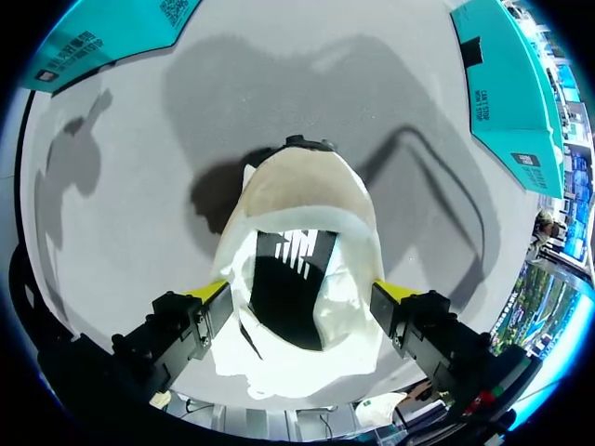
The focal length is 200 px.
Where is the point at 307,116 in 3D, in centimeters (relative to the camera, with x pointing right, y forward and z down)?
(0.5, 16.3, -8.8)

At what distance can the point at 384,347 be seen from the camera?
252 mm

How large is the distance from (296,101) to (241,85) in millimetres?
54

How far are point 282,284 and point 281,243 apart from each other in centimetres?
3.2

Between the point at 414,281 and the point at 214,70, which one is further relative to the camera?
the point at 414,281

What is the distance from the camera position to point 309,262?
0.14 m

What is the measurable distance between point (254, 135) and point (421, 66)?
22.6 centimetres

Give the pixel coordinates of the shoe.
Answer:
[297, 199]

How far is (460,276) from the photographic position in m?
0.25

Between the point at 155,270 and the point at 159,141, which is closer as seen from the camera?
the point at 159,141

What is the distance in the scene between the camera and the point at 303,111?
16.2 cm

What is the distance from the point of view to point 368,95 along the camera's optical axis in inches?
6.49

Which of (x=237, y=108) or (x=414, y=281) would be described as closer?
(x=237, y=108)

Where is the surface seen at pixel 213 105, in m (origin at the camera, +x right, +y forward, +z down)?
(-0.081, 0.148, -0.099)

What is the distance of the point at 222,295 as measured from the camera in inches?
3.62

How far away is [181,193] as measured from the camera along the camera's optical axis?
161 millimetres

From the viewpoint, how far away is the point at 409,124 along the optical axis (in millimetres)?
177
